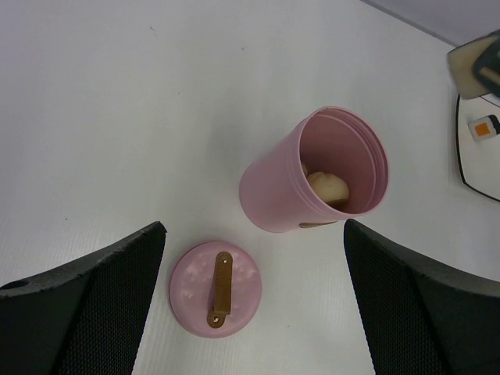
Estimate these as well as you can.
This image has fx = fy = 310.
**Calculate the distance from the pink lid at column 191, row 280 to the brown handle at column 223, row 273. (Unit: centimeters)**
3.5 centimeters.

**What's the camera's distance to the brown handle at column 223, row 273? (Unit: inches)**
13.5 inches.

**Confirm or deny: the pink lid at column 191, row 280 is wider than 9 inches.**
No.

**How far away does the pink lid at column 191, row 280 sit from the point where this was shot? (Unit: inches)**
13.1 inches.

